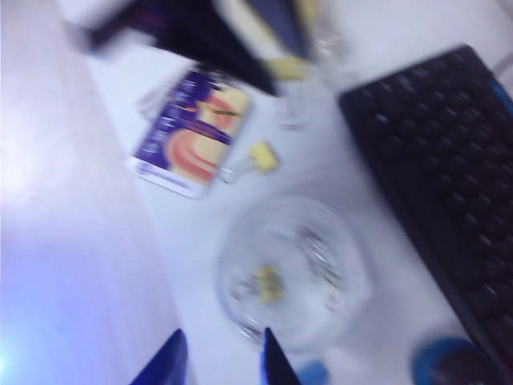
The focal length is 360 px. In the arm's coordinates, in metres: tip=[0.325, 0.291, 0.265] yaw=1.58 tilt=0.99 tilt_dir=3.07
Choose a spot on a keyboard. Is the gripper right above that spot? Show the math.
Keyboard: at (431, 124)
Where the gripper would land: (216, 349)
Gap right in the picture ≈ 0.174 m
Gap up in the picture ≈ 0.184 m
Picture right, in the arm's axes = (cos(yaw), sin(yaw)) = (cos(1.58), sin(1.58)) = (-0.009, 1.000)
Picture up, in the arm's axes = (-sin(yaw), cos(yaw)) = (-1.000, -0.009)
Move = gap right · picture right + gap up · picture up = 0.174 · (-0.009, 1.000) + 0.184 · (-1.000, -0.009) = (-0.186, 0.172) m
Goal = tip + move = (0.325, 0.291) + (-0.186, 0.172) = (0.139, 0.463) m
Distance to move = √((-0.186)² + 0.172²) = 0.253 m
Lined up (within 0.02 m)? 0.253 ≥ 0.02, so no
